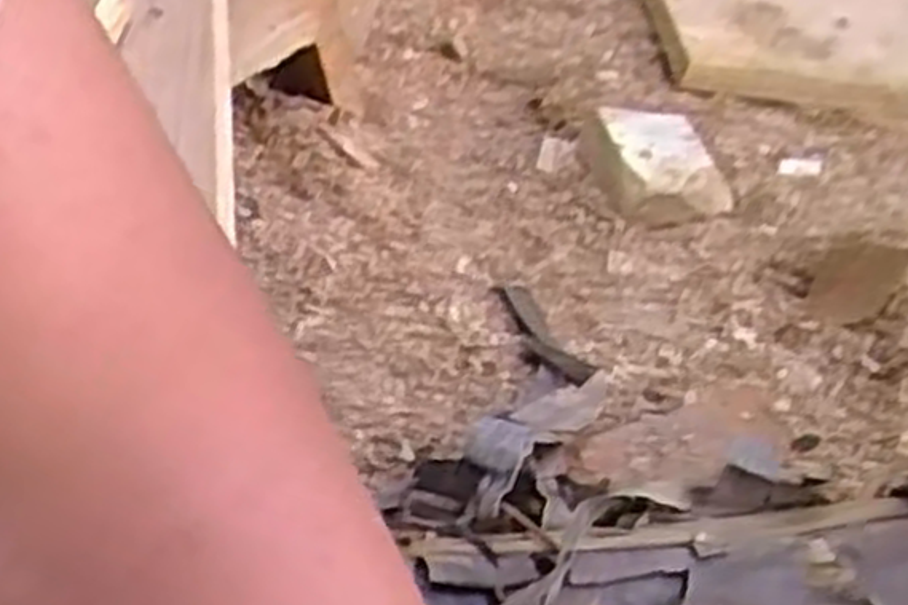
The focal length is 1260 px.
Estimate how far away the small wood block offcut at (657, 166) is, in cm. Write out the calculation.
Endpoints: (588, 168), (719, 169)
Actual size ≈ 7.4 cm
Apparent size = √((719 − 588)² + (169 − 168)²) = 131 px
Depth = focal length × actual size / apparent size = 1260 × 7.4 / 131 = 71.2 cm
